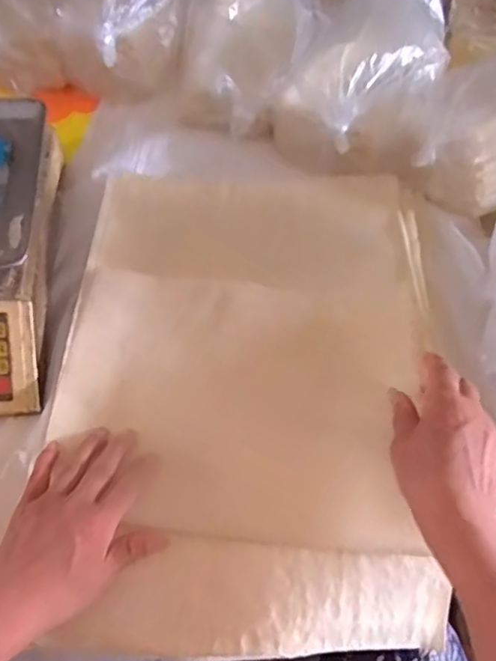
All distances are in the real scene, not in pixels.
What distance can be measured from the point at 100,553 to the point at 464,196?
1.596ft

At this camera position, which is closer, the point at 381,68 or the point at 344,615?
the point at 344,615

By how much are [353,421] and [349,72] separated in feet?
1.22

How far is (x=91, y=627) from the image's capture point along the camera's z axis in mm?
381

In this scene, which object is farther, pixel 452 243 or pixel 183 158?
pixel 183 158

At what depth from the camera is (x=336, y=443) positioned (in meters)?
0.46

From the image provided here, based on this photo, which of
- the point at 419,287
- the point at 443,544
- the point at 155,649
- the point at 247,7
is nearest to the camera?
the point at 443,544

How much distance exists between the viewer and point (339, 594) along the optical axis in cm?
41.5

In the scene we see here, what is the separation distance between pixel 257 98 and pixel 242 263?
0.24 m

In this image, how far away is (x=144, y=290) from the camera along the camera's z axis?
53.5 cm

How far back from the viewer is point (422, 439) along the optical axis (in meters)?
0.38

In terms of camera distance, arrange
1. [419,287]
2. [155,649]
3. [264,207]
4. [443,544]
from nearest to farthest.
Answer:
[443,544]
[155,649]
[419,287]
[264,207]

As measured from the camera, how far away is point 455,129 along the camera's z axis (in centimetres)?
58.1

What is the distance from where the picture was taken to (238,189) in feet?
2.08

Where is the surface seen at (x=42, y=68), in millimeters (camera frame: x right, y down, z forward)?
(-269, -342, 745)

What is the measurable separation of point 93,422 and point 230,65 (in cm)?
45.4

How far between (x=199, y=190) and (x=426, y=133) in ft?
0.79

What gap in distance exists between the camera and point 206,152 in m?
0.67

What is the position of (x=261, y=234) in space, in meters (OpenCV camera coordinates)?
(0.013, -0.098, 0.586)

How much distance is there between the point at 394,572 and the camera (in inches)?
16.68

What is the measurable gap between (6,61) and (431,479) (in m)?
0.71

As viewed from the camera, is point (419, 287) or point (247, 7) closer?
point (419, 287)

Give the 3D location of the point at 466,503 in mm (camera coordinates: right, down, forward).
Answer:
(132, 105, 349)
